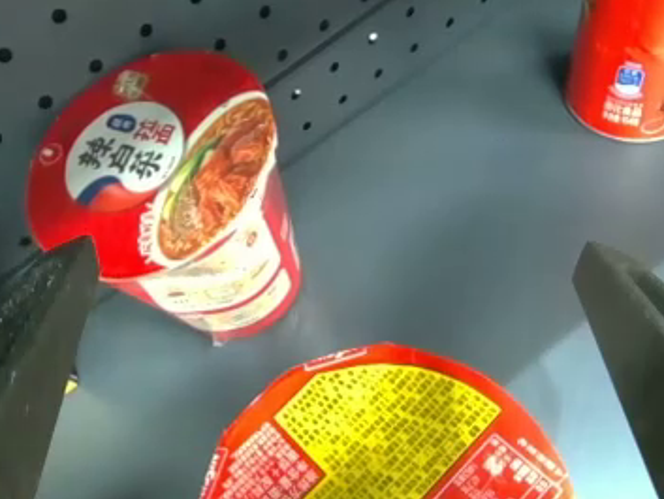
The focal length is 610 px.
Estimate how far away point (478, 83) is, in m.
0.341
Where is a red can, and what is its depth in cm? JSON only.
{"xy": [151, 172], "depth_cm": 23.2}
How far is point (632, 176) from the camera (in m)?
0.293
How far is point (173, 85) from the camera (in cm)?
24.7
